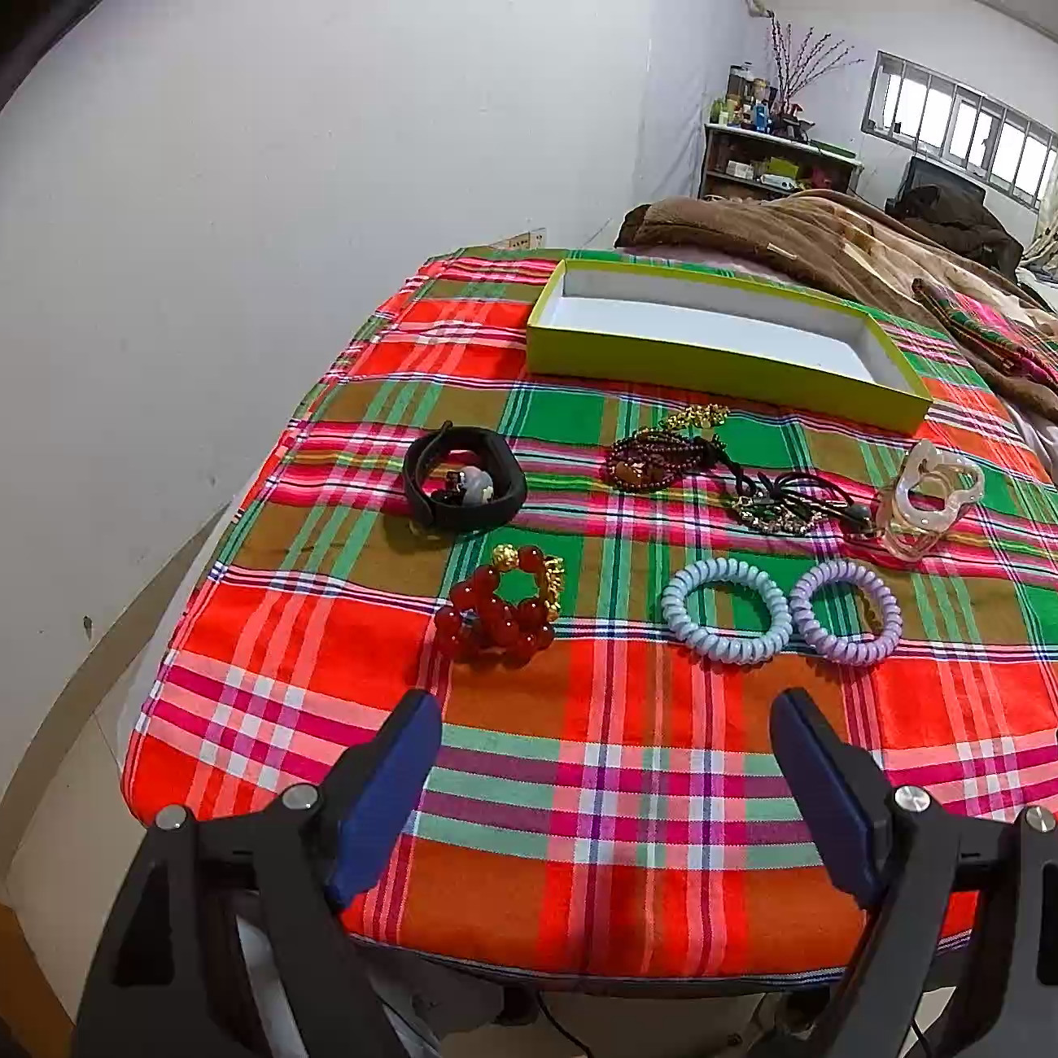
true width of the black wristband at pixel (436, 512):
2 inches
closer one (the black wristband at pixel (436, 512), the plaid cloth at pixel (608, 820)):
the plaid cloth
